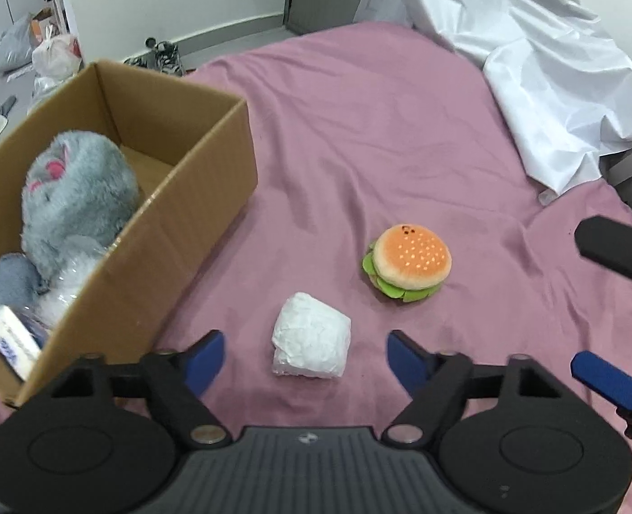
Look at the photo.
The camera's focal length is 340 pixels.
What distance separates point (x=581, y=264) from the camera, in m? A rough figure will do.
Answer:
0.26
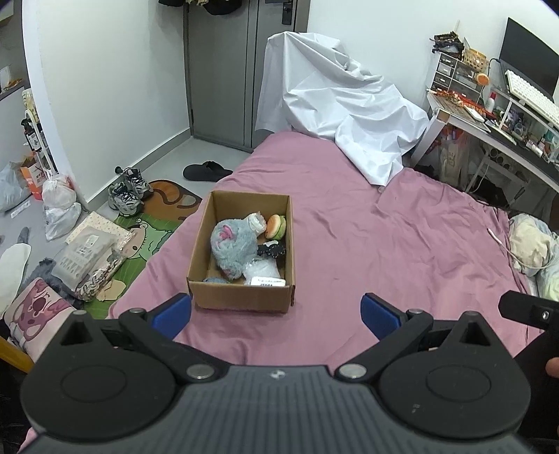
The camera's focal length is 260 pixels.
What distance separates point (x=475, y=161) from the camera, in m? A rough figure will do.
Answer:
0.91
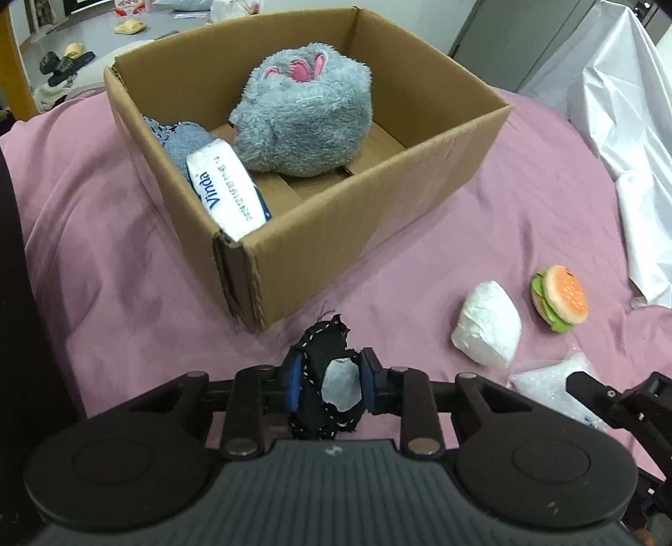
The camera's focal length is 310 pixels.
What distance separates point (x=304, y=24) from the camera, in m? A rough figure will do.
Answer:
0.17
